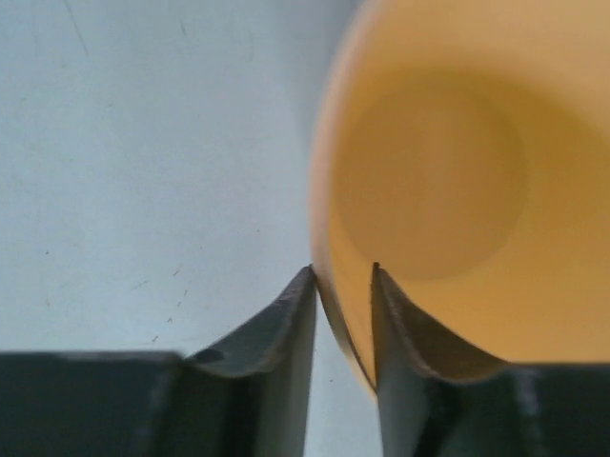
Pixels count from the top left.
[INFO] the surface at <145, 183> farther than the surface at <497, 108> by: 13.6 centimeters
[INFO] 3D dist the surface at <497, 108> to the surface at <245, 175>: 21.3 centimeters
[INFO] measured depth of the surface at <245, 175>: 36.0 centimeters
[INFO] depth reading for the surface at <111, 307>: 35.5 centimeters
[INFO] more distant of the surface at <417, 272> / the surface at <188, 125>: the surface at <188, 125>
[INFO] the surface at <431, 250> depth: 22.3 centimeters
